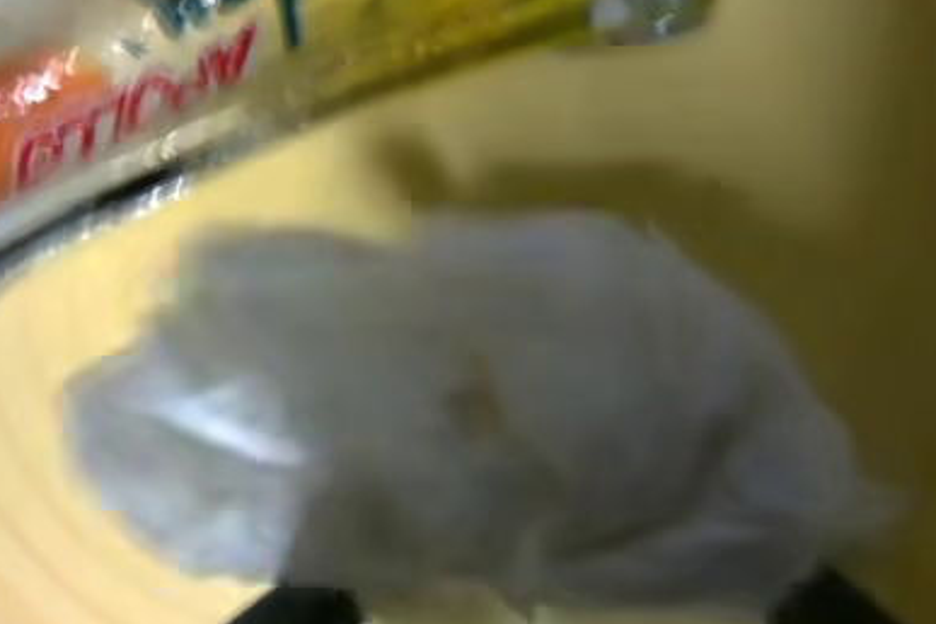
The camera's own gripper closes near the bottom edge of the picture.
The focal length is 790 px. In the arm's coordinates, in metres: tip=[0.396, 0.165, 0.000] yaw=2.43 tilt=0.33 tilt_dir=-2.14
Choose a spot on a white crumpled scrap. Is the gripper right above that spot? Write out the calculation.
White crumpled scrap: pixel (494, 414)
Spot straight below the gripper: (556, 611)
Gap right in the picture ≈ -0.007 m
Gap up in the picture ≈ 0.026 m
Picture right, in the arm's axes = (cos(yaw), sin(yaw)) = (cos(2.43), sin(2.43)) = (-0.757, 0.653)
Picture up, in the arm's axes = (-sin(yaw), cos(yaw)) = (-0.653, -0.757)
Move = gap right × picture right + gap up × picture up = -0.007 × (-0.757, 0.653) + 0.026 × (-0.653, -0.757) = (-0.012, -0.024) m
Target = tip + move = (0.396, 0.165) + (-0.012, -0.024) = (0.384, 0.141) m
Length of the move = √((-0.012)² + (-0.024)²) = 0.027 m
Lined up (within 0.02 m)? 0.027 ≥ 0.02, so no
